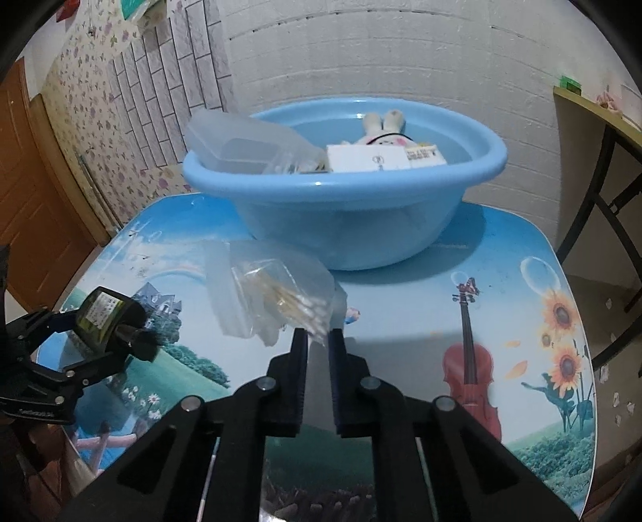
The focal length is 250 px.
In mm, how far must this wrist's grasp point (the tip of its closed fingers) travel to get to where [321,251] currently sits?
53

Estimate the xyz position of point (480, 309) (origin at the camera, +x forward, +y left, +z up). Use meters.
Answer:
(0.144, -0.113, -0.027)

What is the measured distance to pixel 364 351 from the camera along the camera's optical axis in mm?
139

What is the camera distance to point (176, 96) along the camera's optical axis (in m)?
0.577

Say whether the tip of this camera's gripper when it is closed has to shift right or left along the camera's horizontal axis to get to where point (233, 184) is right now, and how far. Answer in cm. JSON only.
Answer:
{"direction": "left", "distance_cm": 3.8}

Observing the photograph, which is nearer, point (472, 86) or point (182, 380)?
point (182, 380)

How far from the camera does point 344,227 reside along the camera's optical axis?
0.424 ft

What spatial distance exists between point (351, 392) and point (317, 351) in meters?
0.068

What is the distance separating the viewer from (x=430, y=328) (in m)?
0.142

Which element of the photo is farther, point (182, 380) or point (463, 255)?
point (463, 255)

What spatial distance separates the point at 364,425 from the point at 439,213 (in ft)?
0.408

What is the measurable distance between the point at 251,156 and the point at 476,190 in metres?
0.697

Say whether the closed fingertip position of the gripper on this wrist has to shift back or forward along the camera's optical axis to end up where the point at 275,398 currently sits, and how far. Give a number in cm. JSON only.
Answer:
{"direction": "back", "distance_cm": 5.7}

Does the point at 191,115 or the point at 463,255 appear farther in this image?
the point at 191,115

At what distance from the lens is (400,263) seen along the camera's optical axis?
18.4 cm

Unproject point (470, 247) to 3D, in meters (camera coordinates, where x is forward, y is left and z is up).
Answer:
(0.186, -0.134, 0.020)

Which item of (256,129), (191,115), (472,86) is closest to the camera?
(256,129)

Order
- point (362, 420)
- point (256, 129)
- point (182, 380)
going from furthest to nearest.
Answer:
point (256, 129)
point (182, 380)
point (362, 420)

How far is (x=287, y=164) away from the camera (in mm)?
143

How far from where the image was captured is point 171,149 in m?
0.759

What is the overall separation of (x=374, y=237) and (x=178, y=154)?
960 mm

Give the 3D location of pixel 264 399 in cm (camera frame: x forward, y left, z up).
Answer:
(7.0, 1.7, -4.1)

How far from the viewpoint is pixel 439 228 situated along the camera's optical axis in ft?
0.512

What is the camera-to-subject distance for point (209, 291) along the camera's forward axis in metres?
0.186

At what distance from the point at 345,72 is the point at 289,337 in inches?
24.46

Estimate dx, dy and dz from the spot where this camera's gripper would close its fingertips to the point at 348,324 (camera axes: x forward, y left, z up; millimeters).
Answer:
(24, -18, 3)

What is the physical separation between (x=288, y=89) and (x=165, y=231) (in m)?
0.520
